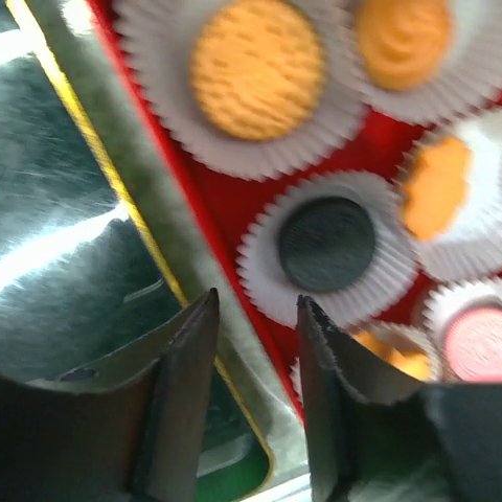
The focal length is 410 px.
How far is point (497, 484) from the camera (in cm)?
2.9
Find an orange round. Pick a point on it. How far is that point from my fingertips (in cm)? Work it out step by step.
Where the fingertips would meet: pixel (257, 302), depth ≈ 14.9 cm
Orange round: pixel (257, 69), depth ≈ 14.1 cm
Ahead = object depth - fingertip depth = 14.1 - 14.9 = -0.8 cm
Right of the fingertips ≈ 0.0 cm
Down from the fingertips ≈ -8.1 cm
Total distance = √(ahead² + right² + down²) = √((-0.8)² + 0.0² + (-8.1)²) = 8.1 cm
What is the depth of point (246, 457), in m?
0.25
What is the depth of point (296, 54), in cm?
14.1
